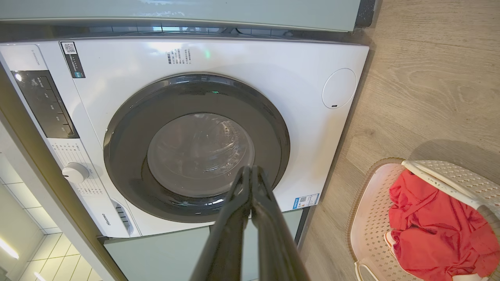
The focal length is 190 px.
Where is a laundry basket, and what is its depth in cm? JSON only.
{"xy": [363, 218], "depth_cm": 46.3}
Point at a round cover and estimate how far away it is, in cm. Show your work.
Pixel: (339, 88)
Endpoints: (332, 108), (347, 68)
Apparent size = √((347 - 332)² + (108 - 68)²) = 43 px
Physical size ≈ 11.8 cm
Distance = focal length · physical size / apparent size = 190 · 11.8 / 43 = 52.1 cm
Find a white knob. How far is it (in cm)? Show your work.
Pixel: (75, 172)
Endpoints: (67, 164), (83, 180)
Apparent size = √((83 - 67)² + (180 - 164)²) = 23 px
Physical size ≈ 5.6 cm
Distance = focal length · physical size / apparent size = 190 · 5.6 / 23 = 46.3 cm
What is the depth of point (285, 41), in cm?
46.1
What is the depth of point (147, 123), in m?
0.459
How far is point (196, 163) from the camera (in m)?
0.587
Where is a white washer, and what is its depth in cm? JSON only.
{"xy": [188, 62], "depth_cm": 42.8}
